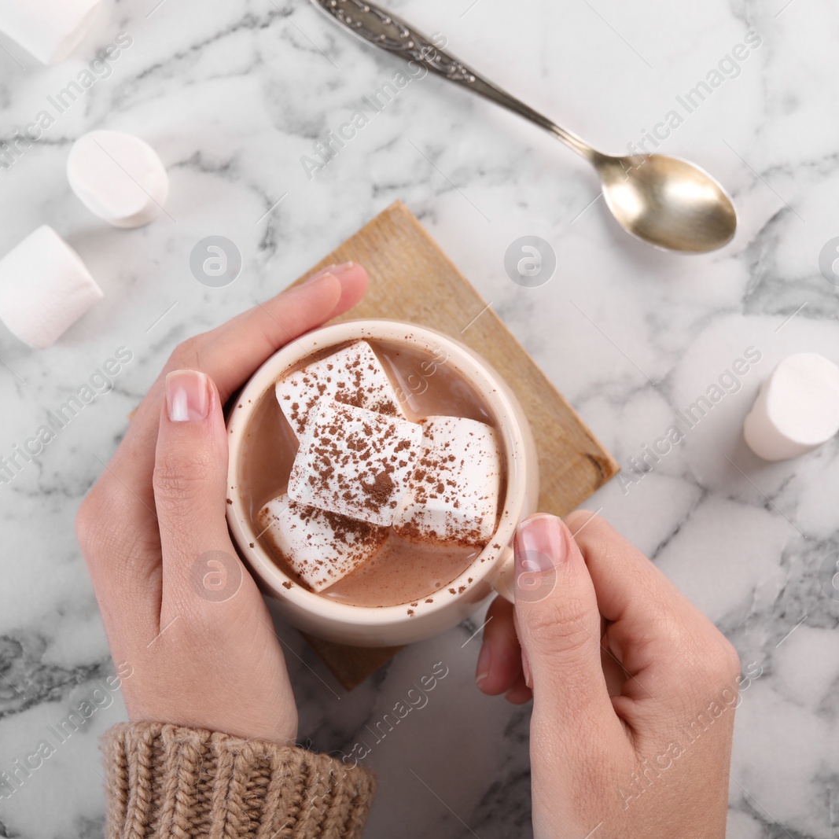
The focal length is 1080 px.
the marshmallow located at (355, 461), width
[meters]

0.030 m

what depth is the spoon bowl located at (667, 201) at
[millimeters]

376 mm

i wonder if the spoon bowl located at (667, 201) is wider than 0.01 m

yes

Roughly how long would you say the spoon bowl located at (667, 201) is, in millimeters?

53 mm

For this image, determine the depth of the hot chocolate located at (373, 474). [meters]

0.272 m

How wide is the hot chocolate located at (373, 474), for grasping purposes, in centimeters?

6.9 cm

